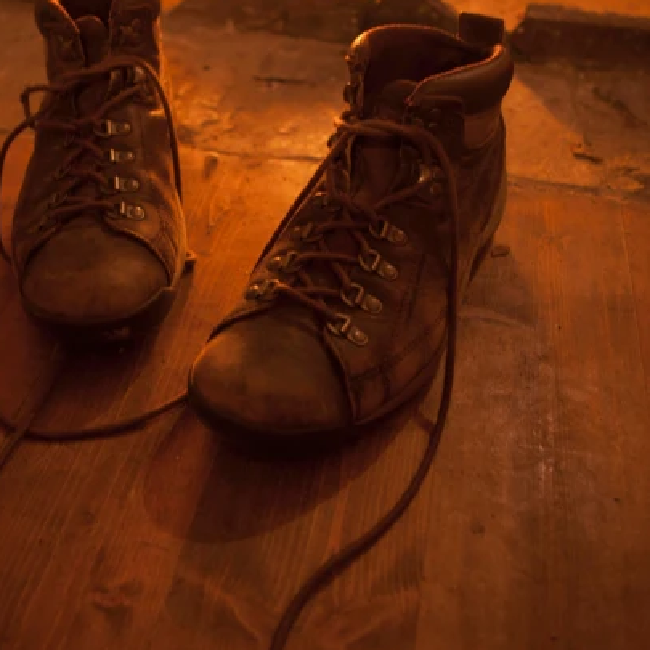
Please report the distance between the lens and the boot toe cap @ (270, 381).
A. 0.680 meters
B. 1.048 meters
A.
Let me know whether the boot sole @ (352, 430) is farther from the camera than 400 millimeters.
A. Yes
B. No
A.
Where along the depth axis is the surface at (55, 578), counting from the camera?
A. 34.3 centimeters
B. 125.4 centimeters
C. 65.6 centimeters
C.
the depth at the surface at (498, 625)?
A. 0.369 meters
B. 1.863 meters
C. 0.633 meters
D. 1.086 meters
C.
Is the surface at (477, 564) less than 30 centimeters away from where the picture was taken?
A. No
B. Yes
A.
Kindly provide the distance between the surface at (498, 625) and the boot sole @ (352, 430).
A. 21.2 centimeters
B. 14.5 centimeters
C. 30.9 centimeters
B.
